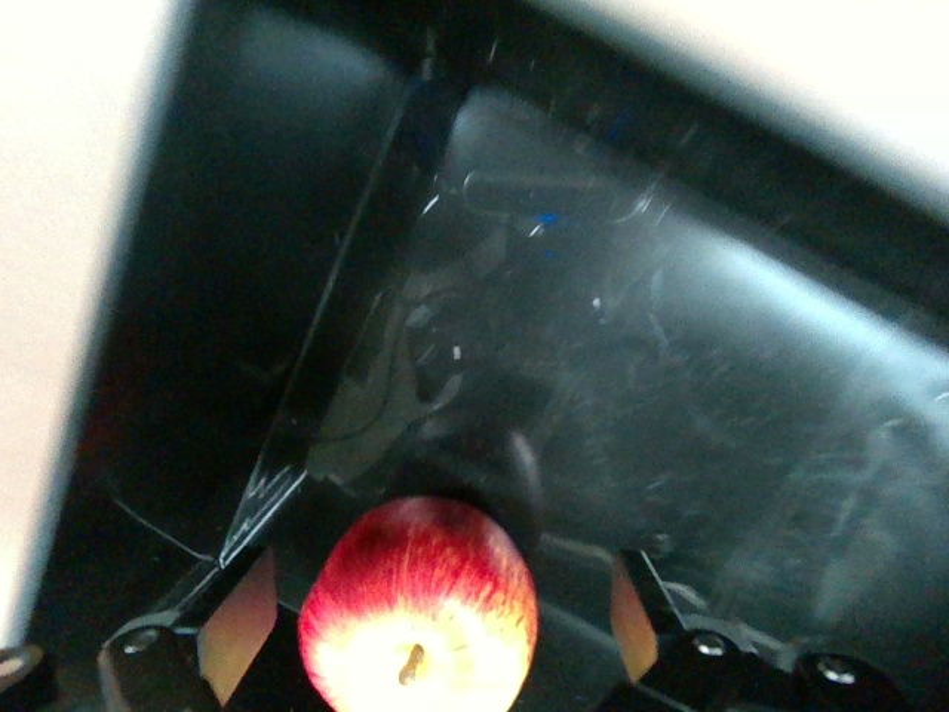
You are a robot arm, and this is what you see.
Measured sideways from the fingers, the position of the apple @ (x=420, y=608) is 0.6 centimetres left.
